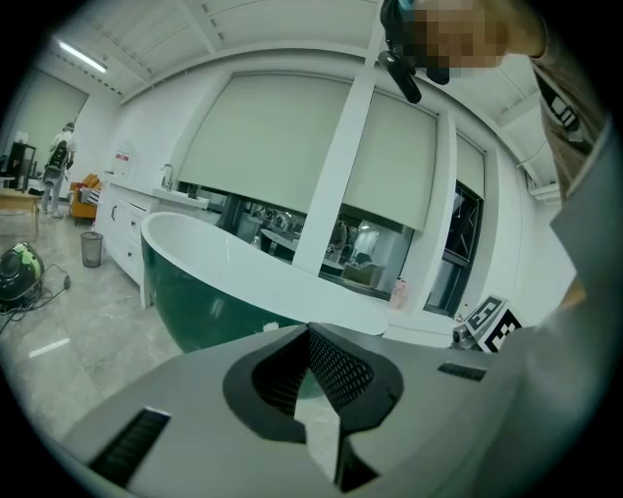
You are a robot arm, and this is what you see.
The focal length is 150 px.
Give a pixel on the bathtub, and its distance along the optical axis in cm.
(214, 283), 36.4cm
